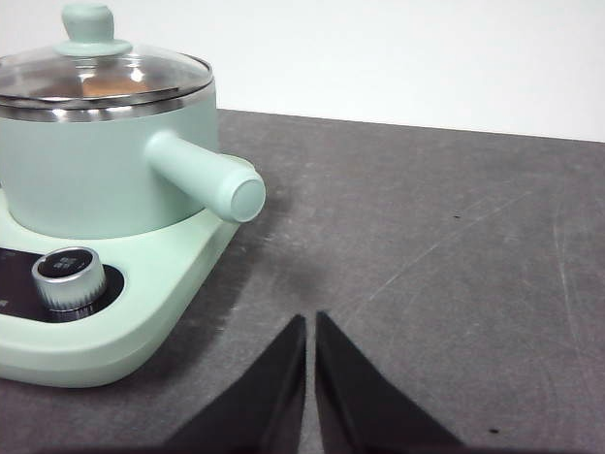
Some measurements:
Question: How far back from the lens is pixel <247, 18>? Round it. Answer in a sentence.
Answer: From where the picture was taken, pixel <247, 18> is about 66 cm away.

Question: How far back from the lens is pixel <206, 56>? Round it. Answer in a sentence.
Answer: From where the picture was taken, pixel <206, 56> is about 70 cm away.

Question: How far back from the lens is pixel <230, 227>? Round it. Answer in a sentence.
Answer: From where the picture was taken, pixel <230, 227> is about 33 cm away.

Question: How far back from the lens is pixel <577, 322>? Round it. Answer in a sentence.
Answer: From where the picture was taken, pixel <577, 322> is about 32 cm away.

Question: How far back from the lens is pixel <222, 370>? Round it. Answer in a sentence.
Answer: From where the picture was taken, pixel <222, 370> is about 27 cm away.

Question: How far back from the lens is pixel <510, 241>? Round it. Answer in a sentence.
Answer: From where the picture was taken, pixel <510, 241> is about 41 cm away.

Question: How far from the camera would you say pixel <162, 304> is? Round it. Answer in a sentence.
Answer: From where the picture was taken, pixel <162, 304> is about 24 cm away.

